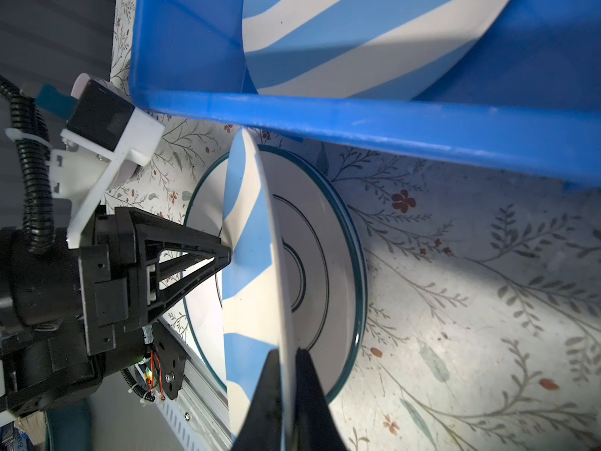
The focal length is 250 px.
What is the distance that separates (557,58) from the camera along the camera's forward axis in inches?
4.76

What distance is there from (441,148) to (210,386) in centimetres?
34.1

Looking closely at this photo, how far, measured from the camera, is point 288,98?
9.8 centimetres

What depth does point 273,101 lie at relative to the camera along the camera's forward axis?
0.333 feet

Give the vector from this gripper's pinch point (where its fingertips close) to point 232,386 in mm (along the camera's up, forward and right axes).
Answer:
(-46, 63, -38)

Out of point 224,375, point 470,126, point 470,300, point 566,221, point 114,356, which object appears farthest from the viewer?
point 114,356

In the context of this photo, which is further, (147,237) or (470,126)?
(147,237)

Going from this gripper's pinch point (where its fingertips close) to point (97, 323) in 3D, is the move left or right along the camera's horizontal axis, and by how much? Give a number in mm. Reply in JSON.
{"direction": "left", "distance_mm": 113}

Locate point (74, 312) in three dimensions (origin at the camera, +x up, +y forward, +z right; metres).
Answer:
(-0.052, 0.157, -0.145)

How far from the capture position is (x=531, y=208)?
13.3 cm

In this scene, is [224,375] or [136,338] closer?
[224,375]

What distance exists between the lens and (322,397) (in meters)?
0.071

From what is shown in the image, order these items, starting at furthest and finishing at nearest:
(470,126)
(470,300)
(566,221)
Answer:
(470,300) → (566,221) → (470,126)

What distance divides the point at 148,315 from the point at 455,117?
8.03 inches

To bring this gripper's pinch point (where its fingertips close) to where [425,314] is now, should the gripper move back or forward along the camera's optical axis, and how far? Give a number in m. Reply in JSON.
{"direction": "forward", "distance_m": 0.068}

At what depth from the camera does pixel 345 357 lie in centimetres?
16.6

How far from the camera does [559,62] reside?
0.120 meters

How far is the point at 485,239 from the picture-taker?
144 mm

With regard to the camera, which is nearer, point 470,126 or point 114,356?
point 470,126

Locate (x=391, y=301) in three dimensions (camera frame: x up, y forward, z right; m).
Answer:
(-0.048, 0.175, 0.061)

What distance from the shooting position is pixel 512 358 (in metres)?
0.140

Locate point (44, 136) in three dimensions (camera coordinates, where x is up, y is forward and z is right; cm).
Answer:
(4.7, 13.5, -14.3)

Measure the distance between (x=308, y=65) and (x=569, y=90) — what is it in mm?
147

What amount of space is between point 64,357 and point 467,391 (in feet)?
1.267

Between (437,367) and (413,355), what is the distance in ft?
0.045

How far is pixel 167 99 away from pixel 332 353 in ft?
0.609

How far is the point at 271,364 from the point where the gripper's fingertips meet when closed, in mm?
14
